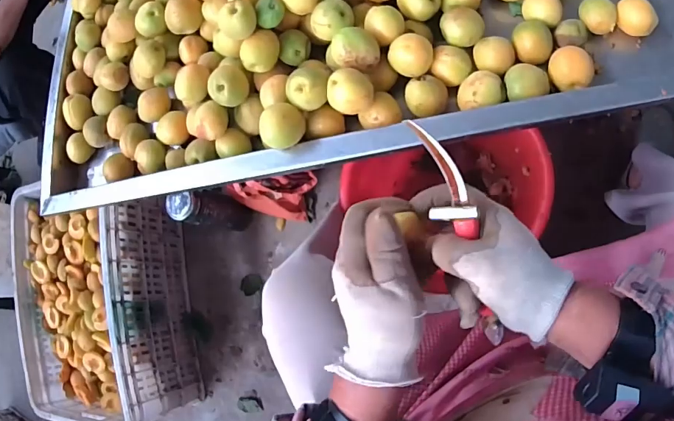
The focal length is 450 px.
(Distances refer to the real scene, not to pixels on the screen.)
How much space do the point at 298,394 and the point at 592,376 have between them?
281mm

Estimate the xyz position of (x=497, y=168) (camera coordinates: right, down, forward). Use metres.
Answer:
(0.299, -0.074, 0.806)

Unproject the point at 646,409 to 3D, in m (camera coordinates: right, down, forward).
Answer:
(0.203, 0.145, 0.232)

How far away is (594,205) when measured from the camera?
0.786 meters

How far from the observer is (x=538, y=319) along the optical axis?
0.910 ft

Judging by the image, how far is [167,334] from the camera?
887mm

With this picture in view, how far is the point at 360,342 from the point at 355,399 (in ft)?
0.147

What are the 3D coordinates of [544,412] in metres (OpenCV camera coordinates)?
(0.160, 0.169, 0.311)

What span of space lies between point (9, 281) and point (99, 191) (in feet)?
2.153

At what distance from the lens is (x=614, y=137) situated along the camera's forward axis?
2.521 feet

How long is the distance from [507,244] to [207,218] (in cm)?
63.8

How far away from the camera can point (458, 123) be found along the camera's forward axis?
1.357ft

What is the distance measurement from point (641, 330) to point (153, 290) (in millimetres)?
861

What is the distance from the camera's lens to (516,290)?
0.902 feet

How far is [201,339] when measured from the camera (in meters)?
0.970

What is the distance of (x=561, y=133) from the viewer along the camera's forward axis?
0.795m

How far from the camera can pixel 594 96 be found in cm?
38.3
